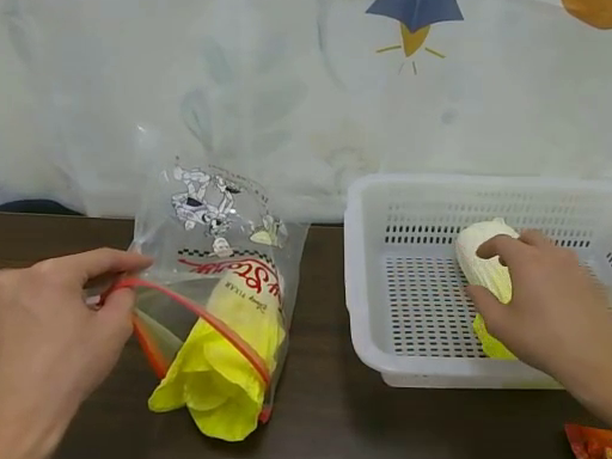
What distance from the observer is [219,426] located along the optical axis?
479 millimetres

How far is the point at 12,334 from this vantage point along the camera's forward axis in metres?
0.32

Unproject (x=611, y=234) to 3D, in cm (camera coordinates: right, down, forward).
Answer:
(36.1, 0.7, 62.9)

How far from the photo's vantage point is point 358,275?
50.1 centimetres

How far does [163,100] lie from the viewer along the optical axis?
0.60 m

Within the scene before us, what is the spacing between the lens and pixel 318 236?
0.70 metres

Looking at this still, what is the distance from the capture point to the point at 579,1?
459 millimetres

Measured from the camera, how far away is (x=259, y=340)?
489mm

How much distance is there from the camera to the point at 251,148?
0.65 meters

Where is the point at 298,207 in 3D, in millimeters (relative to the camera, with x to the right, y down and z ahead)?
(-8, -31, 687)

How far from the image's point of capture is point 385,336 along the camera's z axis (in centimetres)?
57.4

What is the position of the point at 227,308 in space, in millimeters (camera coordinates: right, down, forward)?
(-68, 77, 498)

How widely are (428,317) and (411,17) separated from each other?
337 mm
